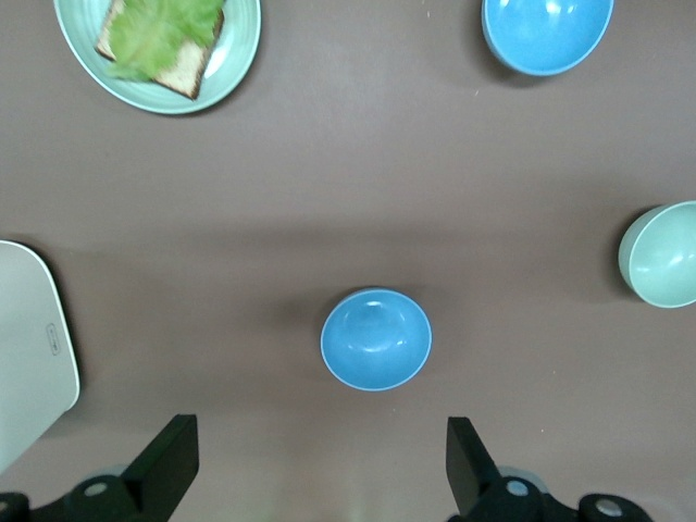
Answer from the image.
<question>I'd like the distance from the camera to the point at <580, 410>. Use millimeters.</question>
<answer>620 mm</answer>
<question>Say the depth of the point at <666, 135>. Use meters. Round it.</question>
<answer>0.51 m</answer>
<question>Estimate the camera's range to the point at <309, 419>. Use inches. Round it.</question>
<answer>23 in</answer>
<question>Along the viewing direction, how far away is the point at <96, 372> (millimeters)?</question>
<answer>550 mm</answer>
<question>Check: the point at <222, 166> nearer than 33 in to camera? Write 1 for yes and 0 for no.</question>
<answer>1</answer>
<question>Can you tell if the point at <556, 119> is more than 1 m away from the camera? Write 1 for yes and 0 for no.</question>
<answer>0</answer>
